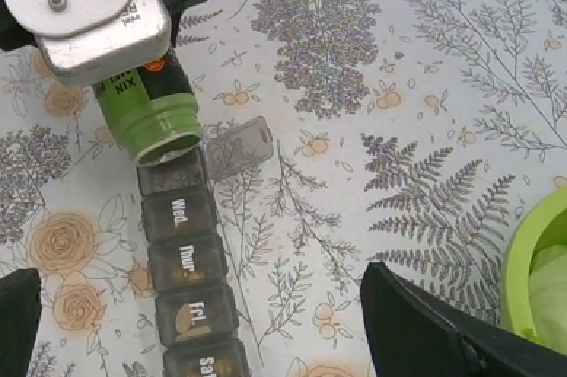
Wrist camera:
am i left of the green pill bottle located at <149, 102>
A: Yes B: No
B
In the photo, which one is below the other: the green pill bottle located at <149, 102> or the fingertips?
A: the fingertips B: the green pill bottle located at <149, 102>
A
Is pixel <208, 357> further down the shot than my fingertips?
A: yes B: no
A
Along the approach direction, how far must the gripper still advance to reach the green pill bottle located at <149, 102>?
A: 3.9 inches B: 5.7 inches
B
